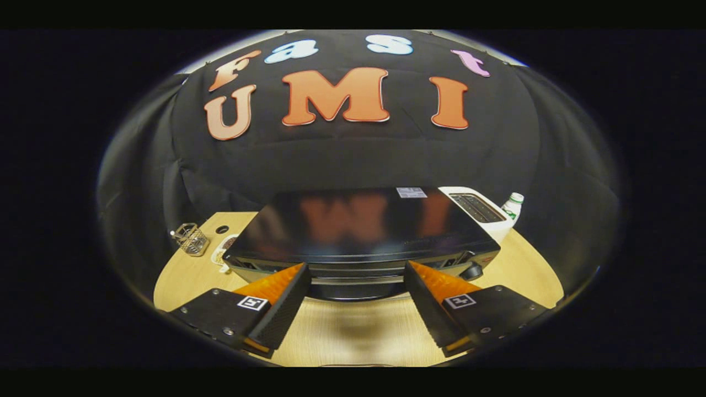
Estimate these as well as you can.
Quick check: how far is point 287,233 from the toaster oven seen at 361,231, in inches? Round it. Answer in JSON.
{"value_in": 4}
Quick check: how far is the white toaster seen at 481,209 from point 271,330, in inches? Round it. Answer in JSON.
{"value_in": 18}
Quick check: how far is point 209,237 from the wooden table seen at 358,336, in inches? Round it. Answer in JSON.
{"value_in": 25}
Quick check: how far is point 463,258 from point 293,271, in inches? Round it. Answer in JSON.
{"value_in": 8}
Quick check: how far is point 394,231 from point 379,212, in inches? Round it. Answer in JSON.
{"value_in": 2}
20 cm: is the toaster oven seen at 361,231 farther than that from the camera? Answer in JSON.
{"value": true}
